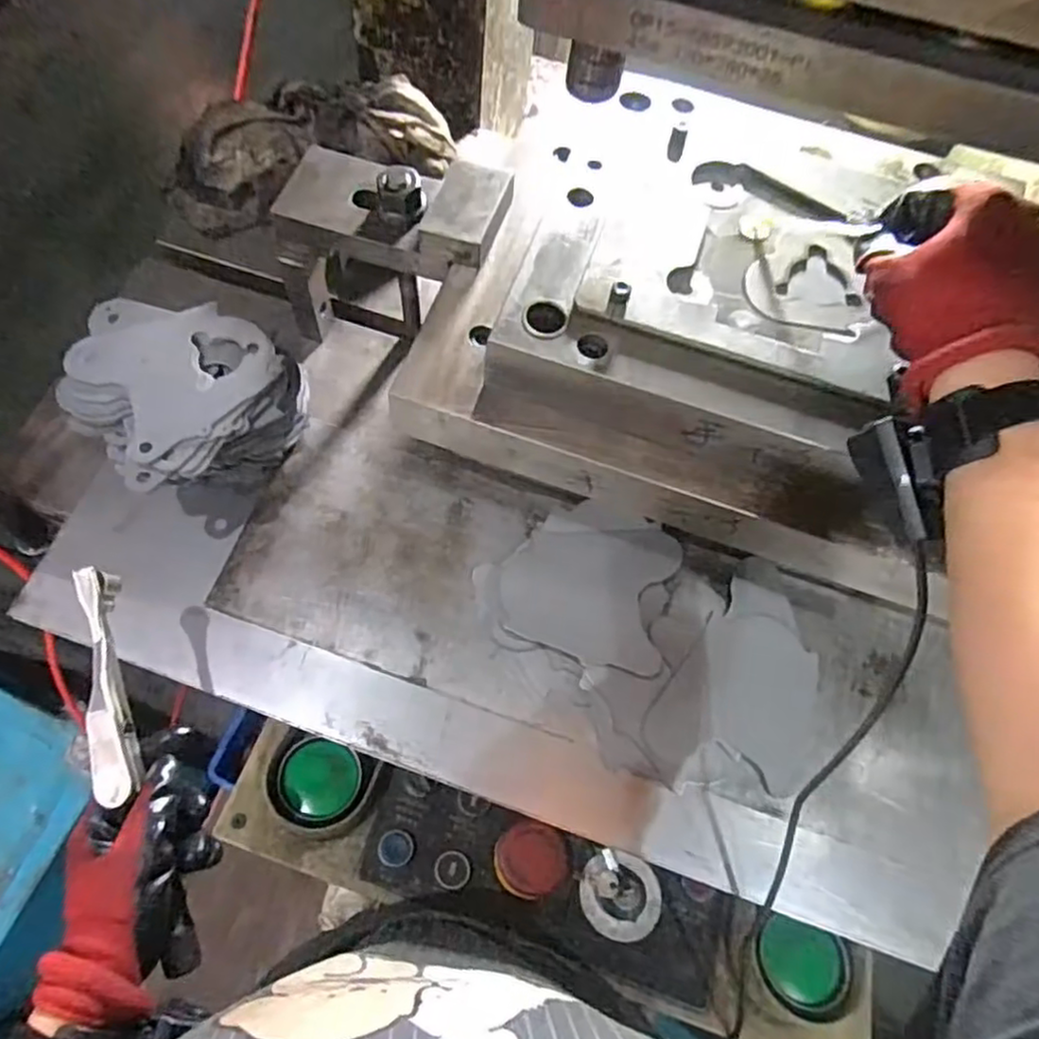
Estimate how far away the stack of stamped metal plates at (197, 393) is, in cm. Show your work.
Opposite edges: (55, 393), (308, 393)
Real span ≈ 21.8 cm
Span in the image = 308 - 55 = 253 px
Focal length ≈ 670 px
Distance from the camera = focal length · real span / span in the image = 670 · 21.8 / 253 = 57.7 cm
